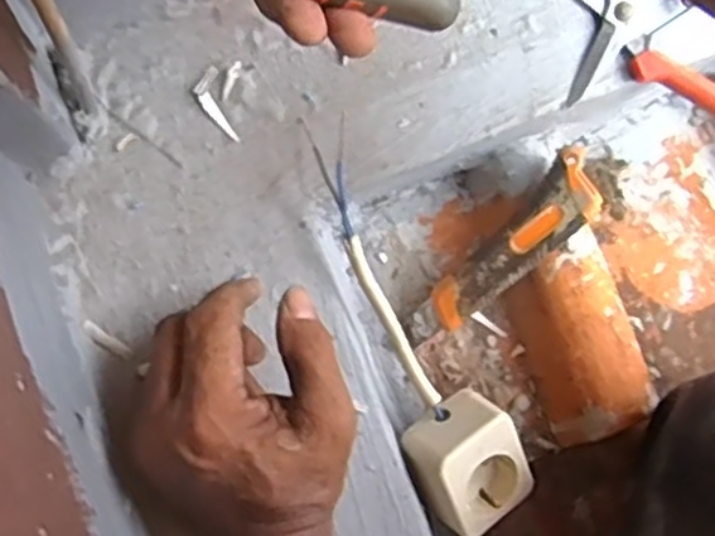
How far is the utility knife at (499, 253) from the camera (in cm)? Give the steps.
Edge pixels: (584, 161), (412, 345)
Physical size across the line of sight ≈ 15.7 cm
Size in pixels = √((584 − 412)² + (345 − 161)²) = 252 px
Focal length ≈ 850 px
Distance = focal length × physical size ÷ size in pixels = 850 × 15.7 ÷ 252 = 53.0 cm
